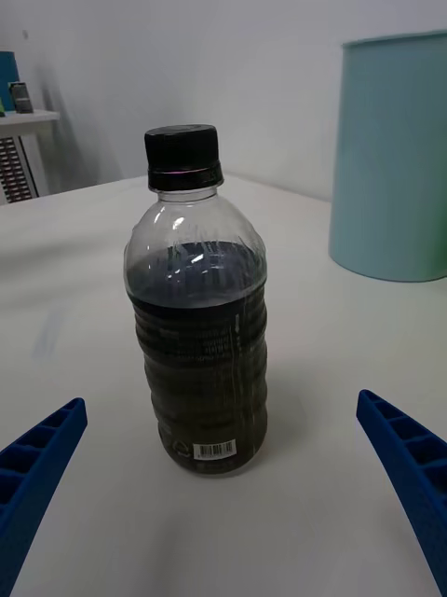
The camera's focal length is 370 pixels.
What is the depth value of the light blue bin at pixel (396, 154)? Answer in a sentence.

Its depth is about 330 mm.

Compared with pixel (240, 178), is pixel (78, 140) farther from the camera? Yes or no?

Yes

Distance from camera to pixel (155, 278): does it exceed 100 mm? Yes or no?

Yes

